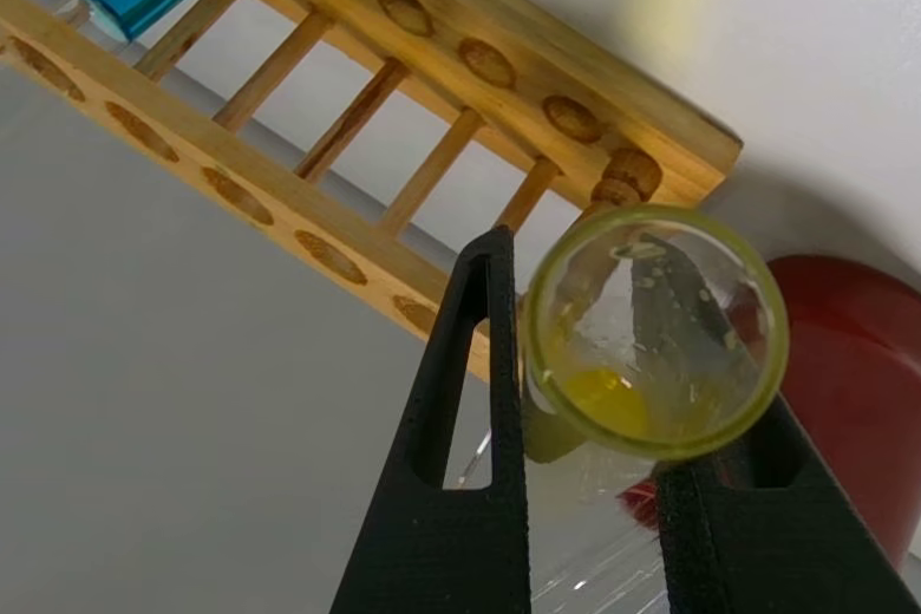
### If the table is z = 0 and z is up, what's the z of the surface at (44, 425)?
It's 7.3 in up.

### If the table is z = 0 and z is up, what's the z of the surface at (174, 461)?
It's 6.6 in up.

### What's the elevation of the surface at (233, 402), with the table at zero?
It's 5.1 in up.

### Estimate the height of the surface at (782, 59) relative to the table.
Its height is 0.0 in.

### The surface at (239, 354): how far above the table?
Its height is 4.2 in.

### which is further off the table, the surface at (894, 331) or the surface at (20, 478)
The surface at (20, 478) is higher.

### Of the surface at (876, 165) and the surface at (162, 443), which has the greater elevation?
The surface at (162, 443) is higher.

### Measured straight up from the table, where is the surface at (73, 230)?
Its height is 4.0 in.

